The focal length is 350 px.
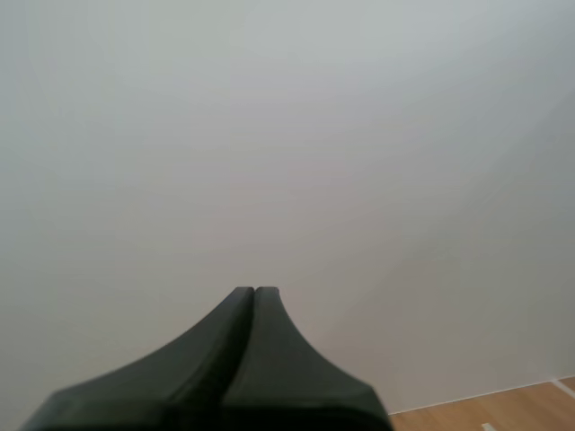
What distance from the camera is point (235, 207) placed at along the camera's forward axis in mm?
494

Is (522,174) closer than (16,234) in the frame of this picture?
No

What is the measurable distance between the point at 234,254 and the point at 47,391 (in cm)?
33.9

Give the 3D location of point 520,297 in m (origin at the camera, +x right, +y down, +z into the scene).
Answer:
(0.376, 0.138, 0.574)

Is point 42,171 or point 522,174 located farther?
point 522,174

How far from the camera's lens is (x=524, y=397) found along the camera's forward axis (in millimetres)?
573

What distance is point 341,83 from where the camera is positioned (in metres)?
0.489

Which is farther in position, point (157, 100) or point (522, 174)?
point (522, 174)

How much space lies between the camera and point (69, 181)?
1.522ft

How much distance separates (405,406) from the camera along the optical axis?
22.72 inches

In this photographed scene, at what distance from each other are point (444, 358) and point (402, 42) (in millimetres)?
501

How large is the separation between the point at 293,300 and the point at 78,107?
0.397m

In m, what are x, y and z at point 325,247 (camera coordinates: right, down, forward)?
(0.047, 0.048, 0.518)

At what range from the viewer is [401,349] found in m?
0.562

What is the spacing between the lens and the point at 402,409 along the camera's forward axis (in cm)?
57.7

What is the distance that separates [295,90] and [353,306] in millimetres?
332

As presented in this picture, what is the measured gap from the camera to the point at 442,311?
0.560 meters

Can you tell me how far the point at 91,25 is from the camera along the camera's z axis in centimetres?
44.5

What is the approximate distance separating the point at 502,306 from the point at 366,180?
32.0cm

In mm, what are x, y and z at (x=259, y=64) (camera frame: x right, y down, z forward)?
(-47, -204, 473)

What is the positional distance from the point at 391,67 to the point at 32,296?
599 mm
